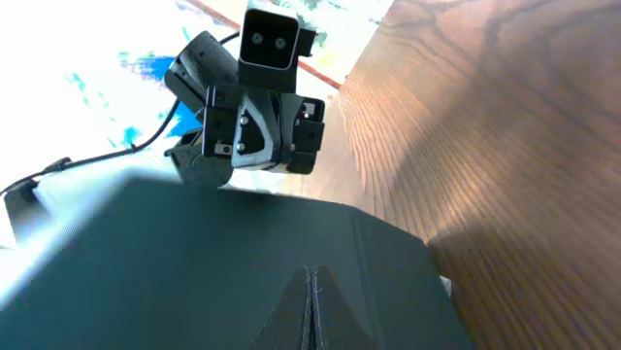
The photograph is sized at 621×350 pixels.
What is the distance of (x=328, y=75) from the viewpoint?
1.115 m

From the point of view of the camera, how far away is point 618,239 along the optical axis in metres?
0.159

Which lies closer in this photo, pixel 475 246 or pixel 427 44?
pixel 475 246

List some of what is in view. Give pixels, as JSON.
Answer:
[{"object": "lid", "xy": [146, 262]}]

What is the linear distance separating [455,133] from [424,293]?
17.5 centimetres

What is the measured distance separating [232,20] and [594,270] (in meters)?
1.145

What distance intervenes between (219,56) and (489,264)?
30.1 centimetres

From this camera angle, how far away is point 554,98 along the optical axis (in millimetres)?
230

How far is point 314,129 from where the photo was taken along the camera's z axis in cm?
28.1

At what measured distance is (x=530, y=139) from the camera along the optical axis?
233mm

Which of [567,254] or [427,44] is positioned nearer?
[567,254]

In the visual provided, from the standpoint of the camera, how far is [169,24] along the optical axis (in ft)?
3.470

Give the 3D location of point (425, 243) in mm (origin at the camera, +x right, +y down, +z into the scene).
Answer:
(108, 64, 289)

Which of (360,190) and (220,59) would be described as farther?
(360,190)

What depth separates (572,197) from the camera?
0.615 ft

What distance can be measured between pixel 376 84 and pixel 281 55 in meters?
0.404

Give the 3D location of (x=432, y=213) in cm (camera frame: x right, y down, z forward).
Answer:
(11.9, 3.8, 29.9)

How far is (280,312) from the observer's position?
0.222 ft
